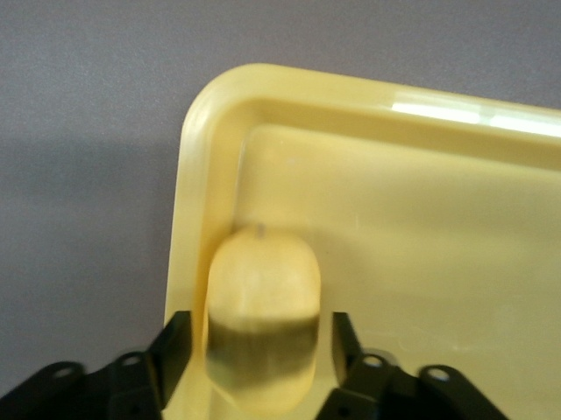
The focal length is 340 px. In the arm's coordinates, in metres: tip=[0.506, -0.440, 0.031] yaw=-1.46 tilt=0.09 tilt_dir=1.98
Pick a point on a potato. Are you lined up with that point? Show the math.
Potato: at (262, 319)
Going straight down, the gripper lands at: (261, 341)
Offset right in the picture ≈ 0.002 m
Offset up in the picture ≈ 0.015 m
Picture right, in the arm's axes = (cos(yaw), sin(yaw)) = (cos(-1.46), sin(-1.46)) = (0.111, -0.994)
Picture up, in the arm's axes = (-sin(yaw), cos(yaw)) = (0.994, 0.111)
Move = offset right · picture right + offset up · picture up = 0.002 · (0.111, -0.994) + 0.015 · (0.994, 0.111) = (0.015, 0.000) m
Goal = tip + move = (0.506, -0.440) + (0.015, 0.000) = (0.521, -0.440) m
Length of the move = √(0.015² + 0.000²) = 0.015 m
Lined up (within 0.02 m)? 0.015 < 0.02, so yes
